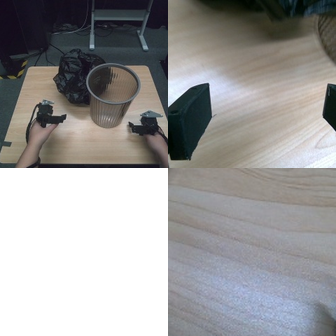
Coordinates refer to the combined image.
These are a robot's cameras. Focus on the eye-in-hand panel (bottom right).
What distance separates the spot at pixel (226, 303) from the camera in mm? A rough figure will do. Reply in plain English. -> Depth: 104 millimeters.
the spot at pixel (237, 183) further than 70 millimeters from cam
(Y/N) -> Y.
Seen from the camera, which is farther off, the spot at pixel (302, 203) or the spot at pixel (292, 288)? Reply in plain English. -> The spot at pixel (302, 203) is further.
The spot at pixel (293, 304) is how far from the camera in mm? A rough figure will do. Reply in plain English. -> 109 millimeters, roughly.
Say the depth of the spot at pixel (278, 259). I need it in mm. A rough figure will do. Reply in plain English. -> 119 millimeters, roughly.
What's the z-distance of the spot at pixel (179, 222) from the camera in mm? A rough figure will do. Reply in plain English. -> It's about 121 millimeters away.
